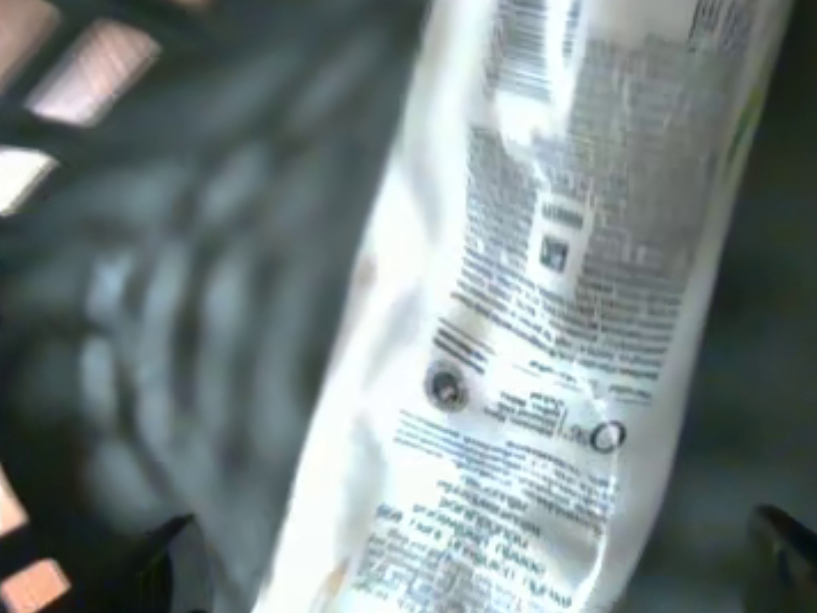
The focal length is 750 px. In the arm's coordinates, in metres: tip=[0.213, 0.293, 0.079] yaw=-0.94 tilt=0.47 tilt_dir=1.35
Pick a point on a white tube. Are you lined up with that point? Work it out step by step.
White tube: at (487, 458)
Where the gripper would land: (523, 487)
Offset right in the image ≈ -0.006 m
Offset up in the image ≈ 0.004 m
Image right, in the arm's axes = (cos(yaw), sin(yaw)) = (cos(-0.94), sin(-0.94)) = (0.590, -0.808)
Image up, in the arm's axes = (-sin(yaw), cos(yaw)) = (0.808, 0.590)
Move = offset right × image right + offset up × image up = -0.006 × (0.590, -0.808) + 0.004 × (0.808, 0.590) = (0.000, 0.007) m
Goal = tip + move = (0.213, 0.293) + (0.000, 0.007) = (0.213, 0.300) m
Distance to move = √(0.000² + 0.007²) = 0.007 m
Lined up (within 0.02 m)? 0.007 < 0.02, so yes
